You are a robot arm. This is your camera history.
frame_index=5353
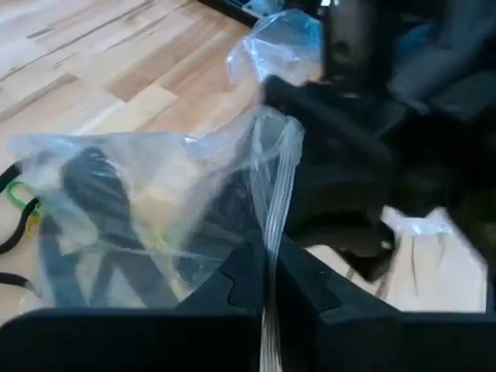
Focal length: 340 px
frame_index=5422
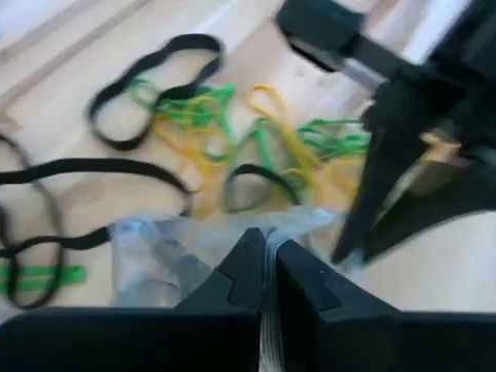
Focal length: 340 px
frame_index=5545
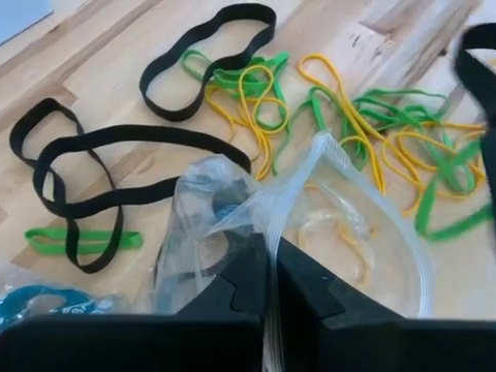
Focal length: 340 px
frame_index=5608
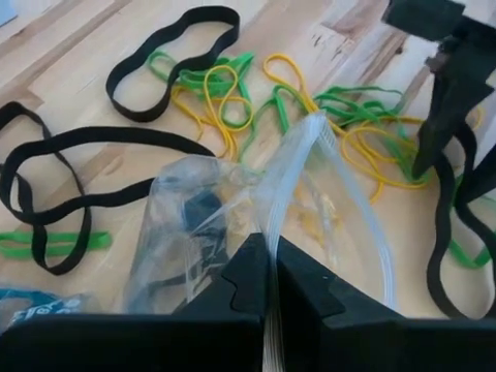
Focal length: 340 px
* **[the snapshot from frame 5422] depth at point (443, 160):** 16.4 cm
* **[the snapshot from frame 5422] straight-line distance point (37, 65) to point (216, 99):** 17.0 cm
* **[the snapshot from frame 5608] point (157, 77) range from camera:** 28.6 cm
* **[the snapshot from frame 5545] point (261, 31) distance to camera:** 29.4 cm
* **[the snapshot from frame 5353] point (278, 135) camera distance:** 13.2 cm
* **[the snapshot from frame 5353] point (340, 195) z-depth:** 12.4 cm
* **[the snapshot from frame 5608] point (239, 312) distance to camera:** 5.7 cm
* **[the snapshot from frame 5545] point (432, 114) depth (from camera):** 27.3 cm
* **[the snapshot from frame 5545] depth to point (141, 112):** 27.0 cm
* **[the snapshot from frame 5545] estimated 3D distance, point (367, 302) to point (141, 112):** 24.8 cm
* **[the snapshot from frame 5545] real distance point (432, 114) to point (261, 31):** 15.6 cm
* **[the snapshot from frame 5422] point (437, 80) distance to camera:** 14.3 cm
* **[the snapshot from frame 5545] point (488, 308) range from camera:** 21.5 cm
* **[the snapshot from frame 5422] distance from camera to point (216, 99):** 28.8 cm
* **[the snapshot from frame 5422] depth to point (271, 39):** 33.6 cm
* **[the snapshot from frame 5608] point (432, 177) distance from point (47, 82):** 32.5 cm
